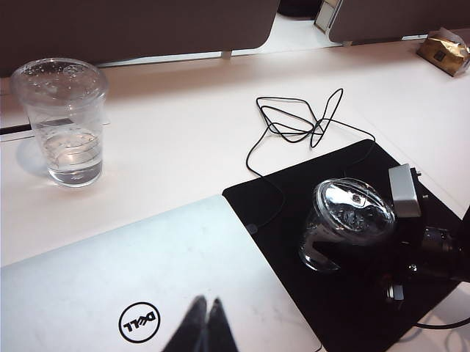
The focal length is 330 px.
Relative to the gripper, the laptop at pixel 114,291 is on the left.
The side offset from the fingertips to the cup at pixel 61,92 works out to 18.4 cm left.
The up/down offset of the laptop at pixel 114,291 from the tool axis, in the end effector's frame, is 19.8 cm down.
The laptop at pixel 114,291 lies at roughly 35.4 cm from the camera.
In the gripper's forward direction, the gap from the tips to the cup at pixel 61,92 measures 28.8 cm.
